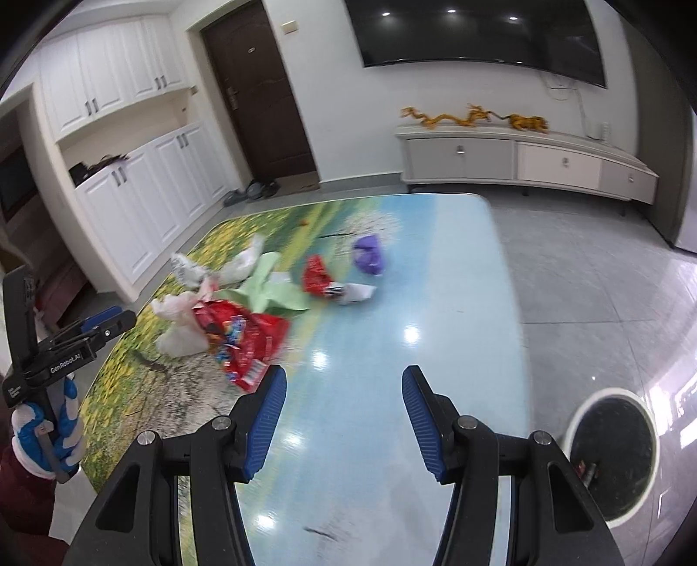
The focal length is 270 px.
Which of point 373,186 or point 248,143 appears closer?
point 373,186

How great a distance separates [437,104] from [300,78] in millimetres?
845

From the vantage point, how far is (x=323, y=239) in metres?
0.39

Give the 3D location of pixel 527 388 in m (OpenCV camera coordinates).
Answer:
(0.142, 0.066, 0.166)

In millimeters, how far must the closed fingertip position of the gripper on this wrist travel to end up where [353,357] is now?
102

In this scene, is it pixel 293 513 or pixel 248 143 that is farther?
pixel 248 143

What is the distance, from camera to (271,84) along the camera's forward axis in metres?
1.70

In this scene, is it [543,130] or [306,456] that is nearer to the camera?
[306,456]

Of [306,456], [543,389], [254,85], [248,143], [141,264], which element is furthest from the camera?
[248,143]

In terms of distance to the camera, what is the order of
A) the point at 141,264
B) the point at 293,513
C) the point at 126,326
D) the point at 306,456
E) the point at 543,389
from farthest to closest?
the point at 141,264 > the point at 543,389 > the point at 126,326 > the point at 306,456 > the point at 293,513

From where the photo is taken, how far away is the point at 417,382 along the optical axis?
0.326ft

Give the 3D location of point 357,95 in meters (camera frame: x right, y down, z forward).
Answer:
(0.077, -1.238, 1.238)

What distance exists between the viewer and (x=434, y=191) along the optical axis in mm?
1386

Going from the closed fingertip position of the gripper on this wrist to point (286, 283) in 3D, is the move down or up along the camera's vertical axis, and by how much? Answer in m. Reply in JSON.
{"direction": "up", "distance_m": 0.060}

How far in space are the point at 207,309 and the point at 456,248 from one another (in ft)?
0.92

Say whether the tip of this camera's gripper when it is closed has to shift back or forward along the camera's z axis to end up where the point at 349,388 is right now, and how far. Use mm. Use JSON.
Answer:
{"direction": "forward", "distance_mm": 82}

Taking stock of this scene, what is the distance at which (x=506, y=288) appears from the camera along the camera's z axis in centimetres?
23.9

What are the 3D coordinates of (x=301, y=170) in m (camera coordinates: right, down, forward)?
(-0.410, -1.258, 2.301)

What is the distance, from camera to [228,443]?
68mm

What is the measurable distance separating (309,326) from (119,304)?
2.12 meters

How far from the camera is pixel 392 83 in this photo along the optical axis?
1133mm

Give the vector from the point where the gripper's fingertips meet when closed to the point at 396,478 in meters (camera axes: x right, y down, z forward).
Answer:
(0.034, 0.081, 0.021)

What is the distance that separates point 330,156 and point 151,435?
1851 mm

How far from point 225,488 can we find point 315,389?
0.559 ft

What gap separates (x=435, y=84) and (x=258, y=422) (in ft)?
5.58

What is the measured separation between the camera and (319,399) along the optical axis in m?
0.21

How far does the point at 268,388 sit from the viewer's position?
95 millimetres
